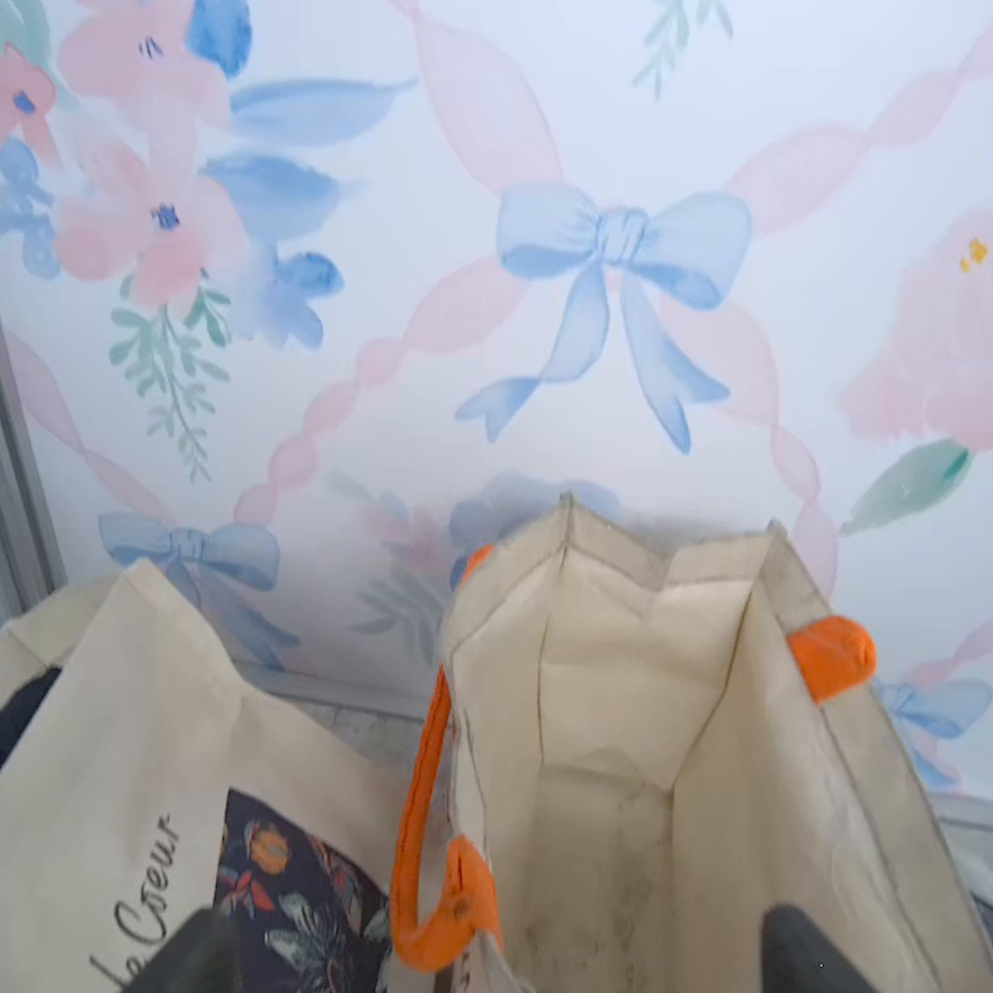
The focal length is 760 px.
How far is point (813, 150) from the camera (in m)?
0.403
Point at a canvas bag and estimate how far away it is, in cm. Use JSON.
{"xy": [686, 781], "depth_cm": 54.5}
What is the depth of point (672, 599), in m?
0.449
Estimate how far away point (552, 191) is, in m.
0.425
